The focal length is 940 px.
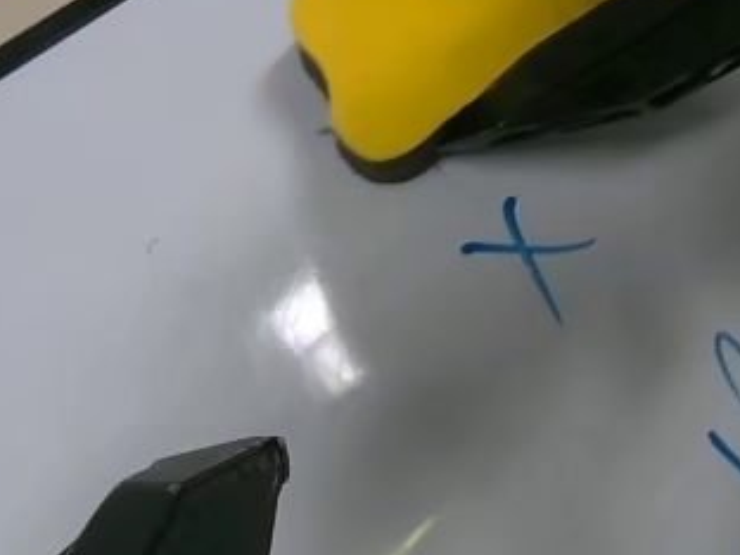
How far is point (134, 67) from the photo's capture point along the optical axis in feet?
0.623

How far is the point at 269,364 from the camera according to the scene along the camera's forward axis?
0.563ft

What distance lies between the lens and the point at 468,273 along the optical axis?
182 mm

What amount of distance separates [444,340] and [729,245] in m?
0.065

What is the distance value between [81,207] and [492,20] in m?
0.080

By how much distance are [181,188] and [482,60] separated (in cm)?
6.0

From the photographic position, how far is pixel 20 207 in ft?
0.580

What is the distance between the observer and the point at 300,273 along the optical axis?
0.178m

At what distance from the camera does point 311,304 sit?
0.176 m

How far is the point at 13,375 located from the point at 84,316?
1.5 cm

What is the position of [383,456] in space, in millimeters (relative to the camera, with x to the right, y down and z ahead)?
(2, 32, 168)

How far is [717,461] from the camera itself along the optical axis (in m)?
0.175

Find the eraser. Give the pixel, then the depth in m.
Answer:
(454,17), 0.171 m

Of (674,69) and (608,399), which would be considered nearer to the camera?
(674,69)

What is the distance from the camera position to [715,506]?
0.565ft

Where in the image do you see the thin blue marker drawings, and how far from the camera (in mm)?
(527, 250), 185 mm

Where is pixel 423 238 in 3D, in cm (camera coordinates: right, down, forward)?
(1.1, -0.7, 18.4)
